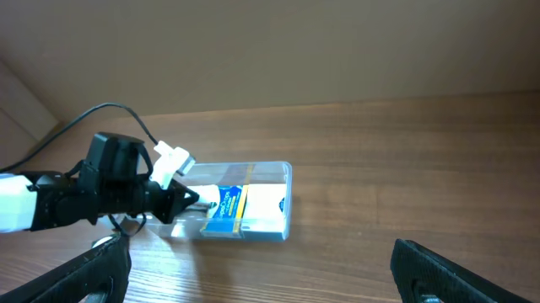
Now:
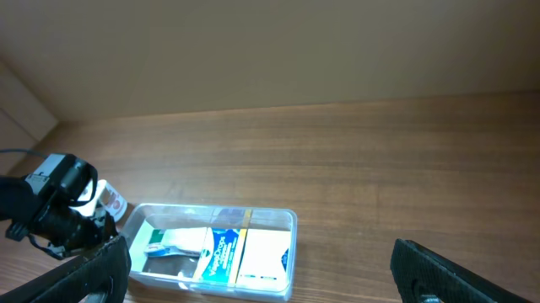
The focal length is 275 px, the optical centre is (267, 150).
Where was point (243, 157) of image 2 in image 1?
[243, 157]
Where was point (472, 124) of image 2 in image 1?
[472, 124]
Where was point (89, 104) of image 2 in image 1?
[89, 104]
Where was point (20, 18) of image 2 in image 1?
[21, 18]
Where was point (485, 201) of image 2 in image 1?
[485, 201]
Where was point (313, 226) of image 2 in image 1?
[313, 227]
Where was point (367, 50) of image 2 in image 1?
[367, 50]
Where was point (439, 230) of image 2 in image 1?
[439, 230]
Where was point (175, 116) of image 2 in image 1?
[176, 116]
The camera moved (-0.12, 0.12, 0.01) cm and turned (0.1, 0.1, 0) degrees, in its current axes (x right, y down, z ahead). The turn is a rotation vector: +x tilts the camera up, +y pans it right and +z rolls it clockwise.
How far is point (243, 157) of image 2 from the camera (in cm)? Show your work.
In image 1: (243, 157)
Lens distortion: small
Without the rotation = (243, 157) rotated by (-0.1, -0.1, 0) degrees = (243, 157)
Shift in x = 243 − 243 = 0 px, too small to triangulate
Depth ≈ 70.4 cm
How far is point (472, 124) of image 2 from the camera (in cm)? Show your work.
In image 1: (472, 124)
Lens distortion: small
Without the rotation = (472, 124) rotated by (-0.1, -0.1, 0) degrees = (471, 125)
Shift in x = 471 − 472 = -1 px, too small to triangulate
Depth ≈ 63.2 cm
